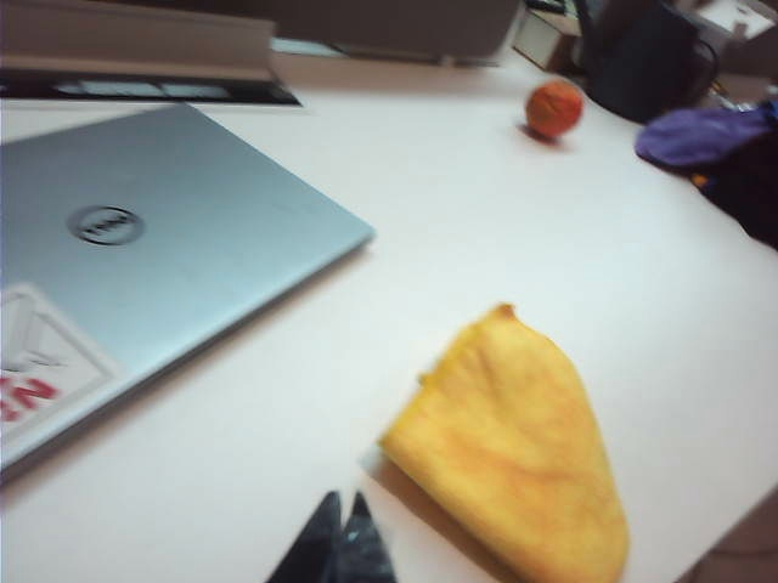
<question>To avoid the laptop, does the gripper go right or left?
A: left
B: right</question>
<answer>B</answer>
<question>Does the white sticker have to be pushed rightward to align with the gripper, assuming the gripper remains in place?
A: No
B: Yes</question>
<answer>B</answer>
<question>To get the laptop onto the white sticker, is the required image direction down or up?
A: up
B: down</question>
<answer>B</answer>
